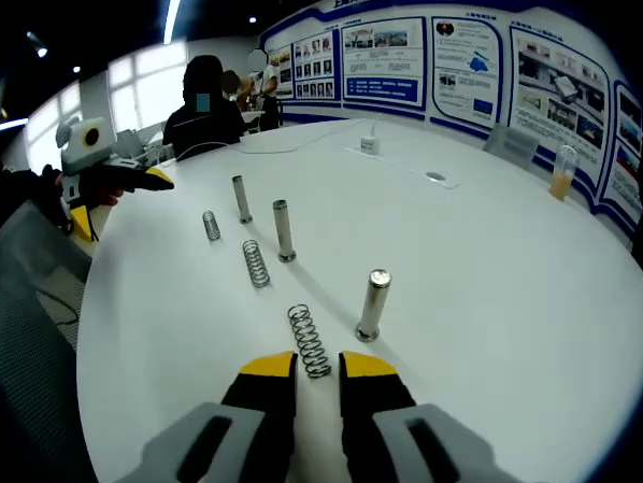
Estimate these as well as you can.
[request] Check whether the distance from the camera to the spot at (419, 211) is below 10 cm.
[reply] No.
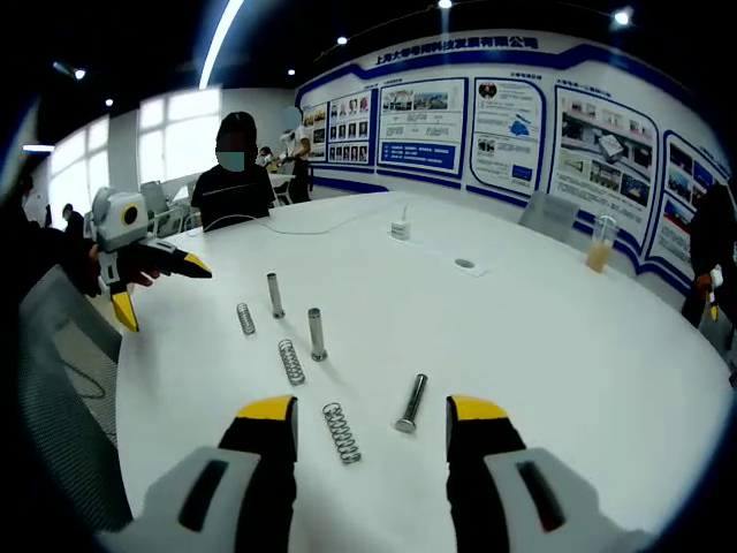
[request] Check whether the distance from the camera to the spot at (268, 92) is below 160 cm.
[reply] No.
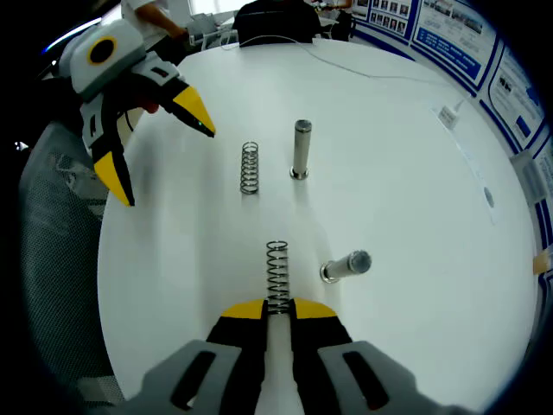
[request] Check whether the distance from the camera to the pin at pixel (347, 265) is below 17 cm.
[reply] Yes.
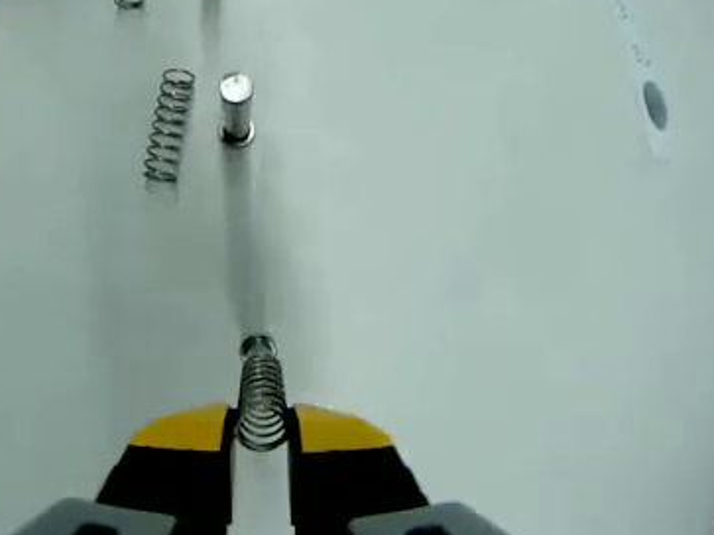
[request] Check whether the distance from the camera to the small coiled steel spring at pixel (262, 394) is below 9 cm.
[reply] No.
